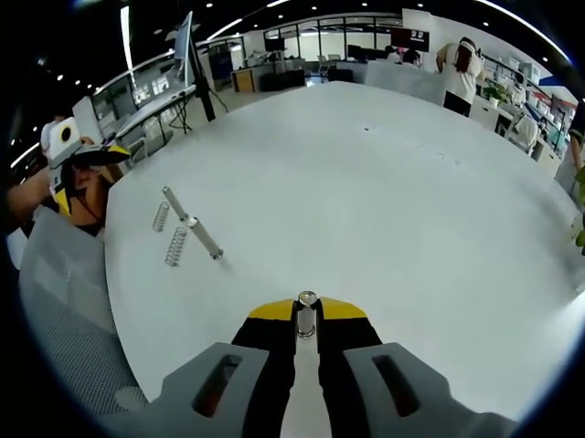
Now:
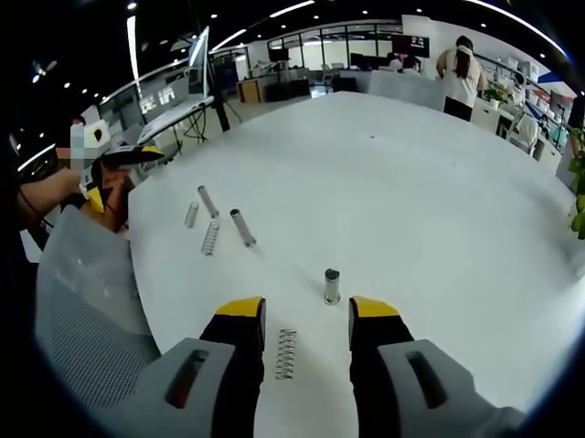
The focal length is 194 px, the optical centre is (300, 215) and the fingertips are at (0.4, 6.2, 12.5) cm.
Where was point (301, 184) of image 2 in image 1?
[283, 182]
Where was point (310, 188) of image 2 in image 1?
[293, 187]
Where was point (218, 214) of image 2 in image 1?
[186, 218]
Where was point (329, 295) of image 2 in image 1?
[302, 327]
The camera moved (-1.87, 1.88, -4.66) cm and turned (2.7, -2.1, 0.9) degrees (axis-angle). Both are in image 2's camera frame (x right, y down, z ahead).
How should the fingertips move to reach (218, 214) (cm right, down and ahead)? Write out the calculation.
Same point in image 1: (186, 218)
Lens distortion: too large to triangulate
Depth by eye ≈ 30.1 cm
Right of the camera ≈ -13.6 cm
Down from the camera ≈ 0.0 cm
From the fingertips = (right, down, depth) − fingertips = (-13.6, 0.0, 30.1) − (0.4, 6.2, 12.5) = (-14.0, -6.2, 17.6) cm
Between the fingers? no
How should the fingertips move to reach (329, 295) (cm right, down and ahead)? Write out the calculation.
Same point in image 1: (302, 327)
Lens distortion: too large to triangulate
Depth by eye ≈ 16.9 cm
Right of the camera ≈ 2.7 cm
Down from the camera ≈ 7.5 cm
From the fingertips = (right, down, depth) − fingertips = (2.7, 7.5, 16.9) − (0.4, 6.2, 12.5) = (2.3, 1.3, 4.4) cm
Between the fingers? no
